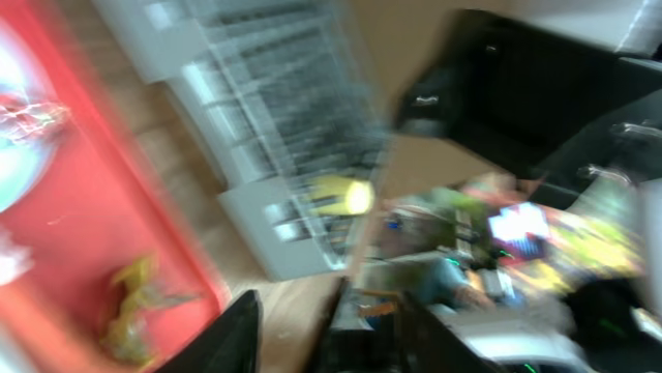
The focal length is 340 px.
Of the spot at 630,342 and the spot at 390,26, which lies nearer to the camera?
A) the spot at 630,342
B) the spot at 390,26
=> A) the spot at 630,342
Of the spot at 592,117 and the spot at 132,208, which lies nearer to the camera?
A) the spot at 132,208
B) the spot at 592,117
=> B) the spot at 592,117
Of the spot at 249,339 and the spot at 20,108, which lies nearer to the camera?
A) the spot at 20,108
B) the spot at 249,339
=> B) the spot at 249,339
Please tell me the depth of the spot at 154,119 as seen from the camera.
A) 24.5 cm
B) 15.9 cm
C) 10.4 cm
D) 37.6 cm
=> D) 37.6 cm
